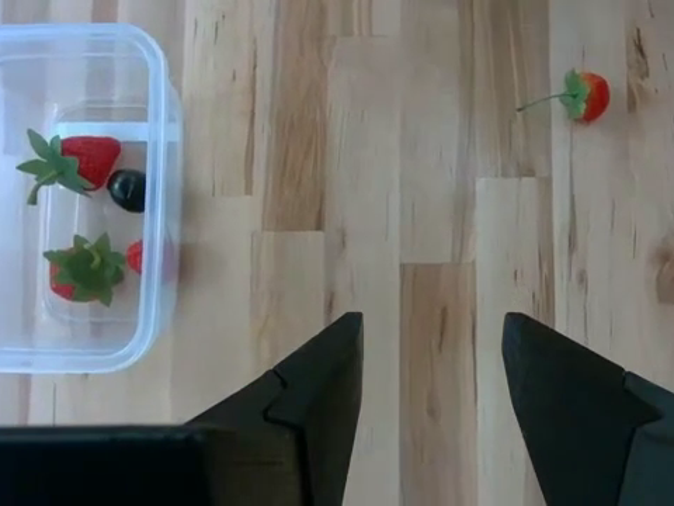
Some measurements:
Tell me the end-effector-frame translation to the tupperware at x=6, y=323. 24.9 cm left / 7.5 cm down / 14.4 cm forward.
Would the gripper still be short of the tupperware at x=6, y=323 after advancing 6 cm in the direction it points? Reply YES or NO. YES.
